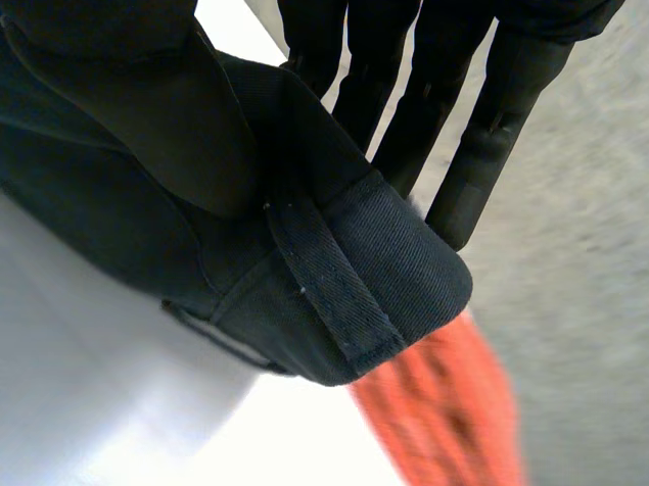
In this photo, of the point at (164, 317) and the point at (476, 263), the one closer to the camera is the point at (164, 317).
Measured from the camera, the point at (300, 464) is two hundred twenty-one millimetres away.
The camera sees the point at (607, 279) at a depth of six hundred eleven millimetres.
